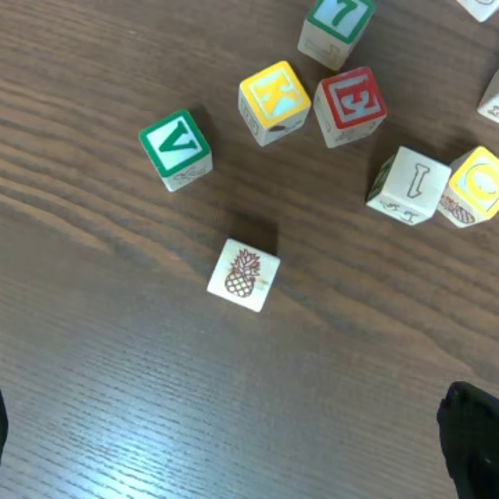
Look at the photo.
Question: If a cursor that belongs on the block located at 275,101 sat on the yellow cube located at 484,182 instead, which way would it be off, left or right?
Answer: right

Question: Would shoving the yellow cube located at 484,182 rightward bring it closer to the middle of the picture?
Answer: no

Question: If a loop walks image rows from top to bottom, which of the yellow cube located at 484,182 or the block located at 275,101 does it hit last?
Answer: the yellow cube

